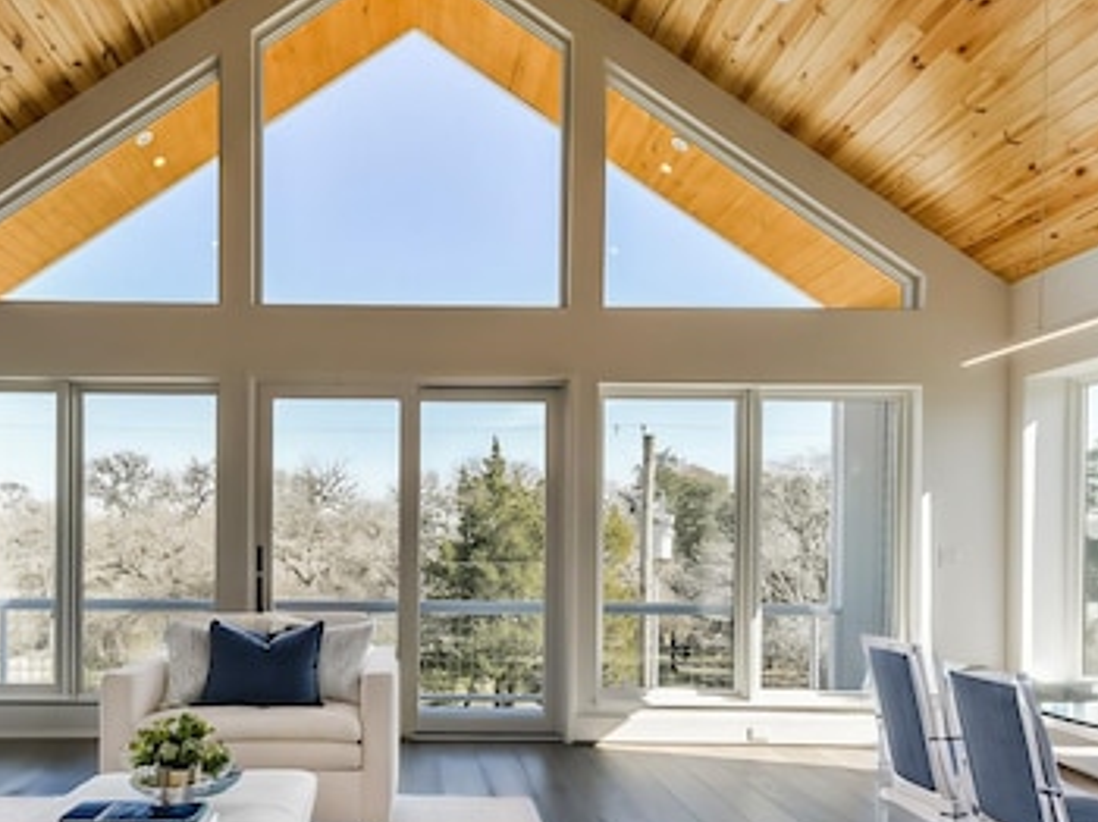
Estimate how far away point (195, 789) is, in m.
3.305
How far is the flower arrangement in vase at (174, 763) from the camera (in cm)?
324.2
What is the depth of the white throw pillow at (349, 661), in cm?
511.3
